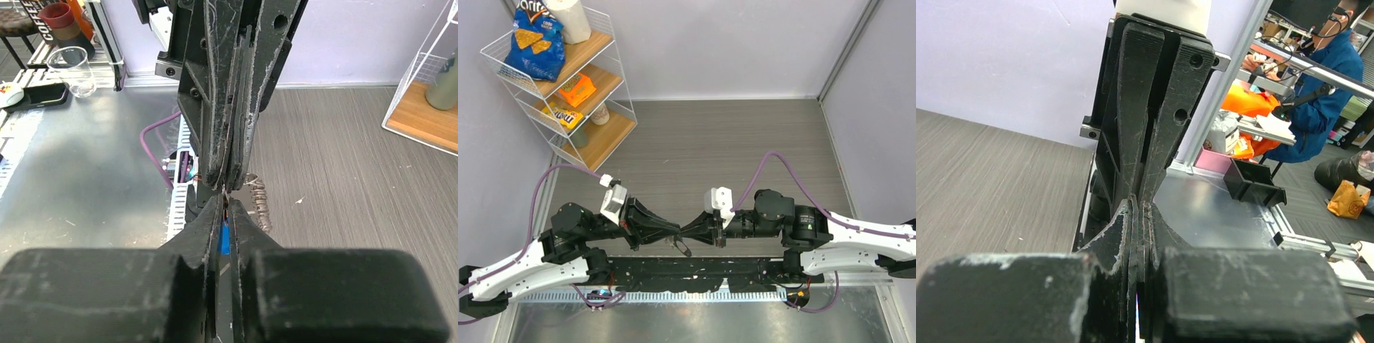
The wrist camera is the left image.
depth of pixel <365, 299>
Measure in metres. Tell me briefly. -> Pixel <365, 299> lies at roughly 0.031 m from the camera.
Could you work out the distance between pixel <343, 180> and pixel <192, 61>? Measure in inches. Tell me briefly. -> Pixel <192, 61> lies at a distance from pixel <343, 180> of about 18.1 in.
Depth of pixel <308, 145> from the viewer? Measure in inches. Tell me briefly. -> Relative to the camera, pixel <308, 145> sits at a depth of 23.5 in.
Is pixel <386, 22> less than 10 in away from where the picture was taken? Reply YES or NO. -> NO.
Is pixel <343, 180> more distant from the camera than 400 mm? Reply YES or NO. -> YES.
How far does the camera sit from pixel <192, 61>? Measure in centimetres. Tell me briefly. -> Pixel <192, 61> sits 16.2 cm from the camera.
